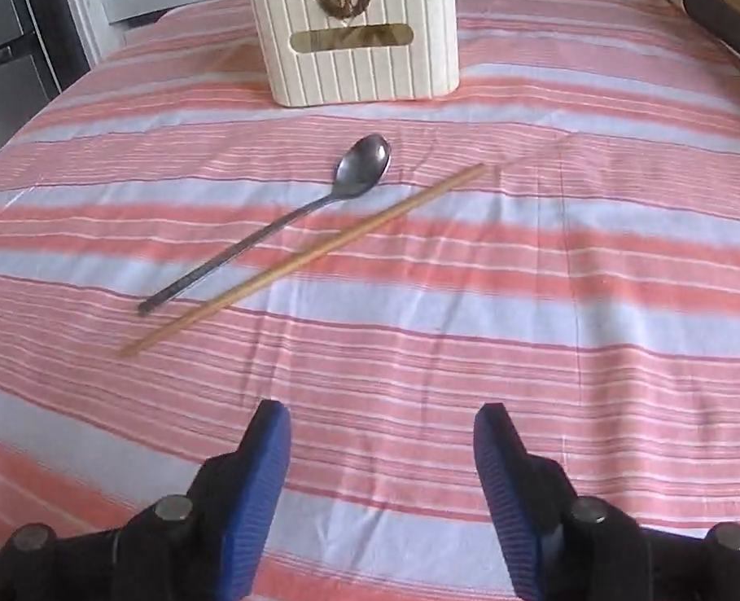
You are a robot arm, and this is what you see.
Q1. Looking at this photo, what's the depth of the point at column 698, row 458? [cm] Leave out the unit.
A1. 16.6

Q2. Checking: how far is the spoon located at column 291, row 222 from my camera right now? [cm] Leave out the unit.
A2. 29.0

Q3. Compute the depth of the point at column 399, row 468 in camera coordinates. [cm] Leave out the unit.
A3. 18.4

